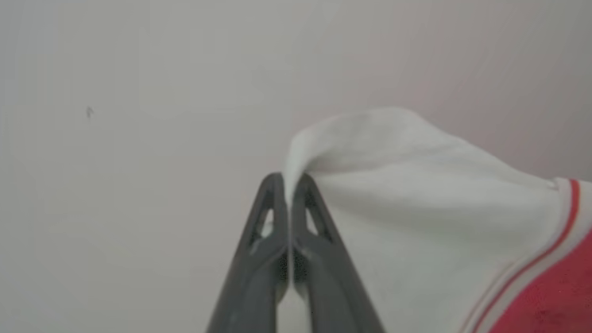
How far is the point at (62, 9) from me, looking through this camera in centimeters? 31.3 cm
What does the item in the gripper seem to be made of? It seems to be made of soft fabric.
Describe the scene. A dark two-fingered gripper is pinching a white cloth that has red near one end. The cloth hangs off to the right in front of a plain, pale grey surface with a small dark mark on the left.
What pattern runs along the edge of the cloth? Red and white stripes
